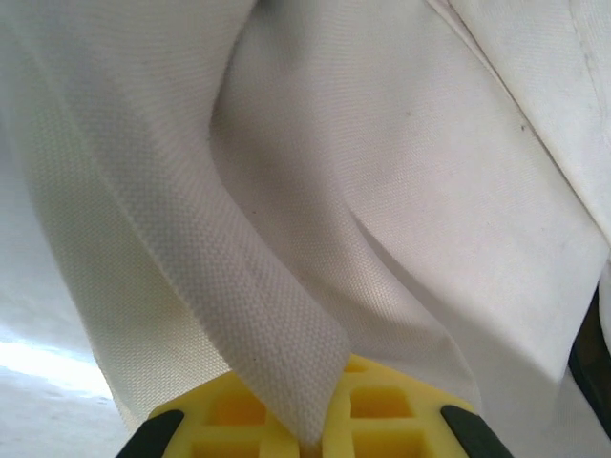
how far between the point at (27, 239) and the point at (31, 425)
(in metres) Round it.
About 0.06 metres, straight-line.
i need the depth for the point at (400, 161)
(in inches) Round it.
Depth: 5 inches.
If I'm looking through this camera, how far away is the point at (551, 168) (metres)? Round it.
Roughly 0.17 metres.
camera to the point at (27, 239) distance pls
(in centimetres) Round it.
Depth: 11 centimetres.
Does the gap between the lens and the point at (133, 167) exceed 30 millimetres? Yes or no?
Yes
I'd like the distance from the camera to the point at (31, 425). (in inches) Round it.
5 inches.
